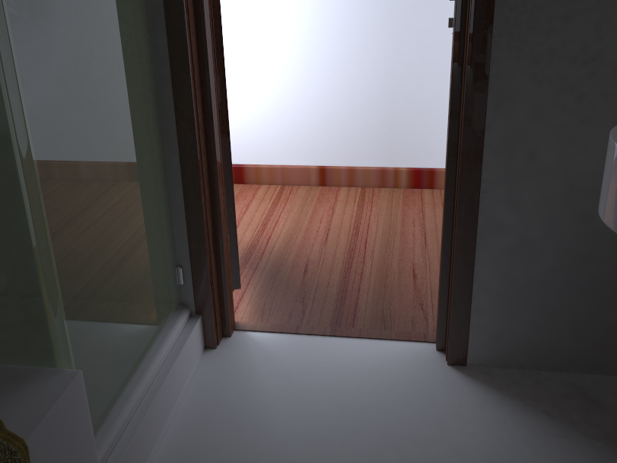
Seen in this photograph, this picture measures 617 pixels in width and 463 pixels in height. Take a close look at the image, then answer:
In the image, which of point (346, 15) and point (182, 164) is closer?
point (182, 164)

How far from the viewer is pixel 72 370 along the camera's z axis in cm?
138

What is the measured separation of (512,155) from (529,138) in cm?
6

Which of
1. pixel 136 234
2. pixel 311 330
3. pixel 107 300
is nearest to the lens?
pixel 107 300

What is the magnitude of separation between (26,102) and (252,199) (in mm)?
2245

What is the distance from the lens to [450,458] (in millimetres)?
1765

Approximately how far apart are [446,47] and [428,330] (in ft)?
5.18

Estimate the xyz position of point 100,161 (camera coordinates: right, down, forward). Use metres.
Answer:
(-0.48, -0.16, 1.56)

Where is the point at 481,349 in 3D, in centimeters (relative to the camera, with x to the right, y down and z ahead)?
(53, 36, 209)

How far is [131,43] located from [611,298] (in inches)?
59.2

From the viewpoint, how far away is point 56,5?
133cm

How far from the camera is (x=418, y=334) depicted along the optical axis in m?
2.29

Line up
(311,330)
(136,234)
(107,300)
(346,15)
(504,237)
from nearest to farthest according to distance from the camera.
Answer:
1. (107,300)
2. (136,234)
3. (504,237)
4. (311,330)
5. (346,15)

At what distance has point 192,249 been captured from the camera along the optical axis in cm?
210

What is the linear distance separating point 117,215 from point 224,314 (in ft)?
2.34

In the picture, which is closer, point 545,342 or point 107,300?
point 107,300

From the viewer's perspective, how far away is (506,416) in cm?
191

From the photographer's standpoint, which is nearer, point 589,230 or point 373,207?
point 589,230

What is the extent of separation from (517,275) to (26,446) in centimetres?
138

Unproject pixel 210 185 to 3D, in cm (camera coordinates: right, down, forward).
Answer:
(-31, -14, 209)

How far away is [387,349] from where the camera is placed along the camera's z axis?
87.3 inches

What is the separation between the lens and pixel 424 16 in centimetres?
322

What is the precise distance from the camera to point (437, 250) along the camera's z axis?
287 cm
